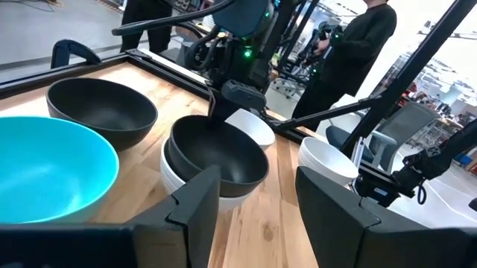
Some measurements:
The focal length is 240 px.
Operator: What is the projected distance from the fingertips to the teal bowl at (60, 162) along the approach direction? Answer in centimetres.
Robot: 17.3
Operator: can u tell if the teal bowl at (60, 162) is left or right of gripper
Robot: left
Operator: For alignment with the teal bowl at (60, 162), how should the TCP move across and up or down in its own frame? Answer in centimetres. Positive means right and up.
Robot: -23.6, -7.8
